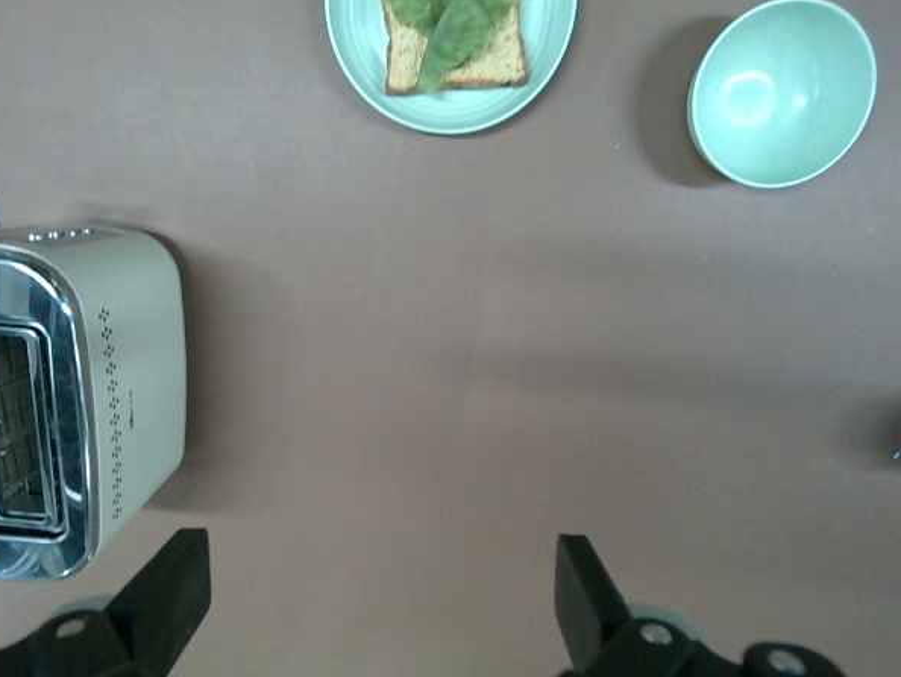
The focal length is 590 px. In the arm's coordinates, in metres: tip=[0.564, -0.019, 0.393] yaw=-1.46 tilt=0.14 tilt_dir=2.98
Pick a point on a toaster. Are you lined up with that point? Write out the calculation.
Toaster: pixel (53, 399)
Spot straight below the gripper: (425, 315)
Gap right in the picture ≈ -0.246 m
Gap up in the picture ≈ -0.023 m
Picture right, in the arm's axes = (cos(yaw), sin(yaw)) = (cos(-1.46), sin(-1.46)) = (0.111, -0.994)
Picture up, in the arm's axes = (-sin(yaw), cos(yaw)) = (0.994, 0.111)
Move = gap right × picture right + gap up × picture up = -0.246 × (0.111, -0.994) + (-0.023) × (0.994, 0.111) = (-0.050, 0.242) m
Goal = tip + move = (0.564, -0.019) + (-0.050, 0.242) = (0.514, 0.223) m
Distance to move = √((-0.050)² + 0.242²) = 0.247 m
Lined up (within 0.02 m)? 0.247 ≥ 0.02, so no
